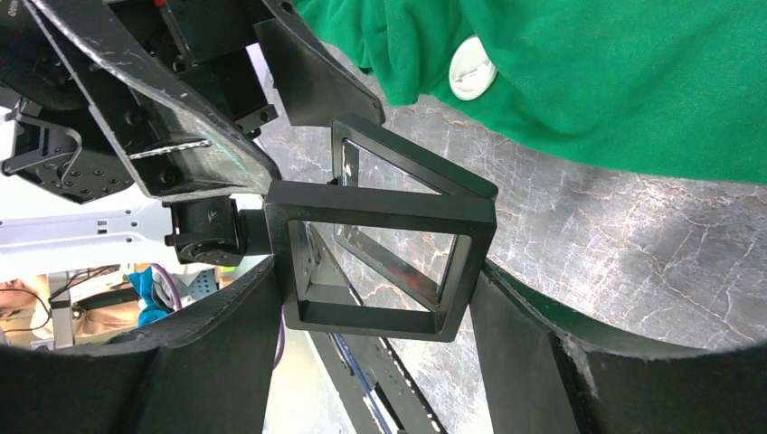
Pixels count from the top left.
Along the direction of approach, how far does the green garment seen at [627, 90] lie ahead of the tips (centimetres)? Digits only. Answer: 8
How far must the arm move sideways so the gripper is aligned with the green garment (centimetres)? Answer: right: 12
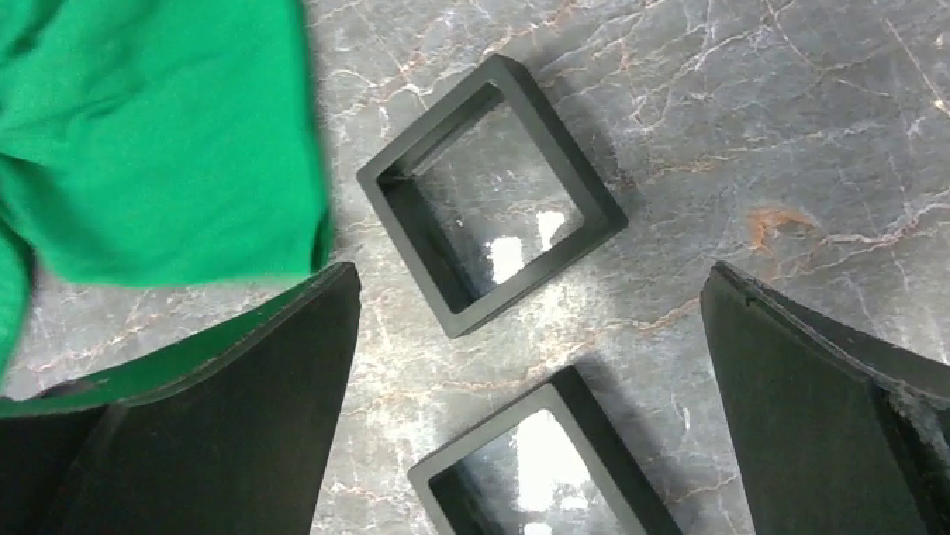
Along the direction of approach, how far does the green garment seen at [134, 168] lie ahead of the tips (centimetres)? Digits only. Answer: 12
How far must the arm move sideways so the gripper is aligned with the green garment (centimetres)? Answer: left: 19
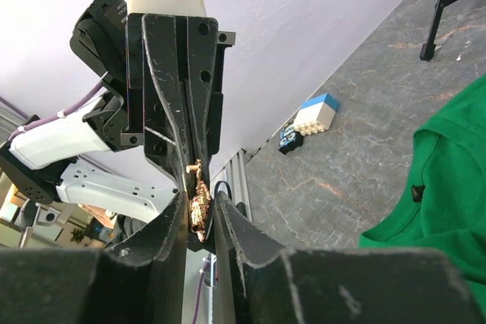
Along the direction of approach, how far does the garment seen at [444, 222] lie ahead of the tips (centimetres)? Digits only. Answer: 4
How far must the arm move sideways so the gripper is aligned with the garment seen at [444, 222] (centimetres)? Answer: right: 21
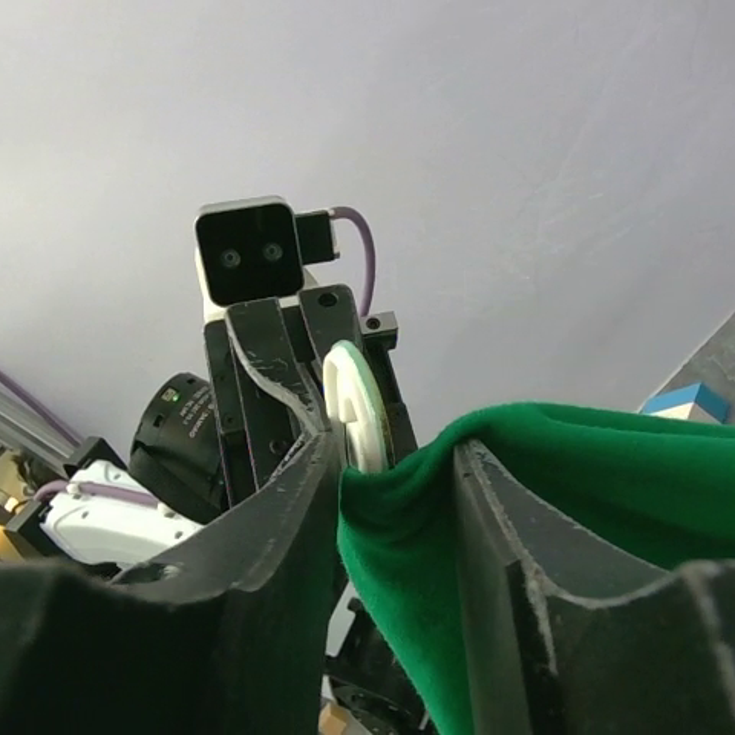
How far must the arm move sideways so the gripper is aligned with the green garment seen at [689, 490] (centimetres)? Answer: right: 6
